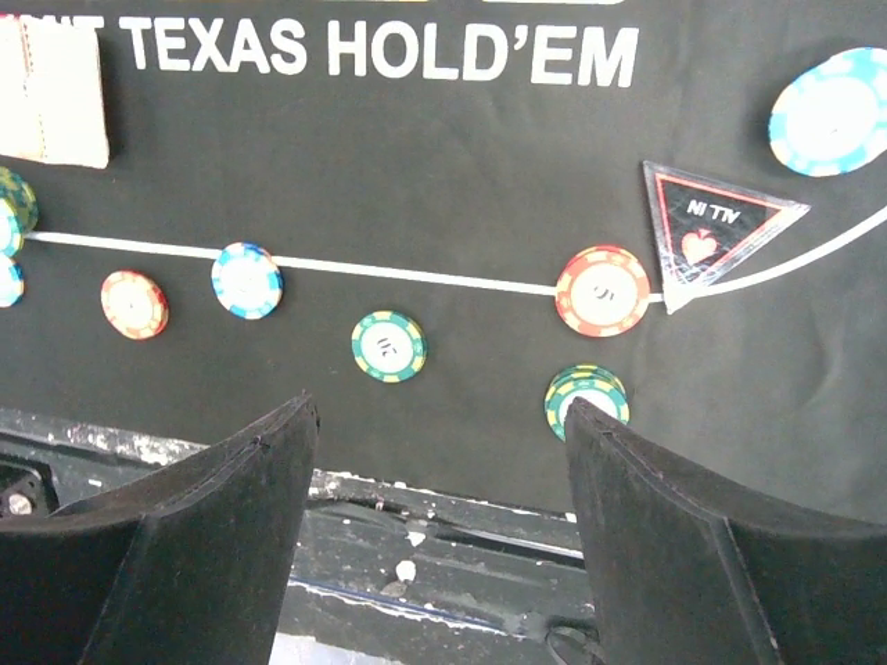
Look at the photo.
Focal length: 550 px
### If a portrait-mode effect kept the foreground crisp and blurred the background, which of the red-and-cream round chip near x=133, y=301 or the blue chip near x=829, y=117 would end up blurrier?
the red-and-cream round chip

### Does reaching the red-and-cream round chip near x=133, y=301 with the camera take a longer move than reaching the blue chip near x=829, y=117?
yes

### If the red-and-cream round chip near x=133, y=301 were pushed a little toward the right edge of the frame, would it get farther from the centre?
no

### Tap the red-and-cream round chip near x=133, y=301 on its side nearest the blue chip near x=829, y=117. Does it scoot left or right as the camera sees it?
left

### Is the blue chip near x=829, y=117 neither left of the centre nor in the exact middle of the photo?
yes

